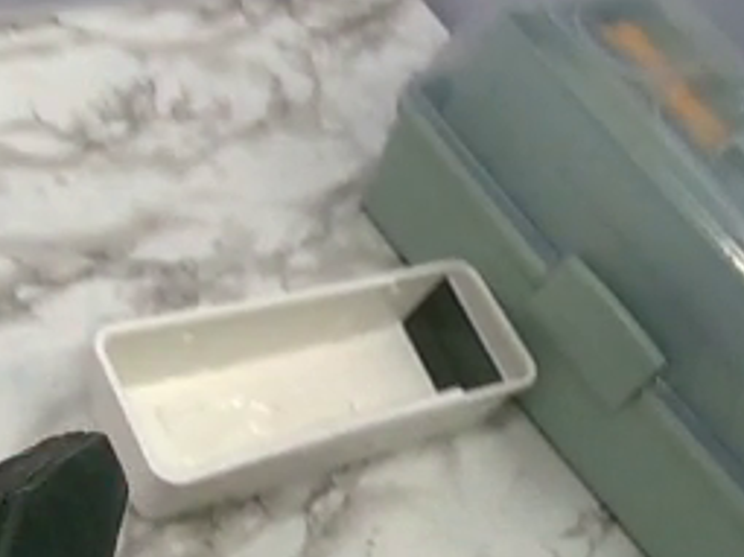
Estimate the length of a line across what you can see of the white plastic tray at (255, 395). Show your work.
Actual size ≈ 10.6 cm
Edge pixels: (289, 296), (335, 465)
Size in the image = √((335 − 289)² + (465 − 296)²) = 175 px
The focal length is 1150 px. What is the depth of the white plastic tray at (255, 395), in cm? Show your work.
Distance from the camera = focal length × actual size ÷ size in the image = 1150 × 10.6 ÷ 175 = 69.7 cm
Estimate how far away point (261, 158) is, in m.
0.820
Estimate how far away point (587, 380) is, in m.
0.722
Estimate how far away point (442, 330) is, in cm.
76.1
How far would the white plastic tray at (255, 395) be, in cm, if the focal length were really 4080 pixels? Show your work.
Distance from the camera = focal length × actual size ÷ size in the image = 4080 × 10.6 ÷ 175 = 247.1 cm
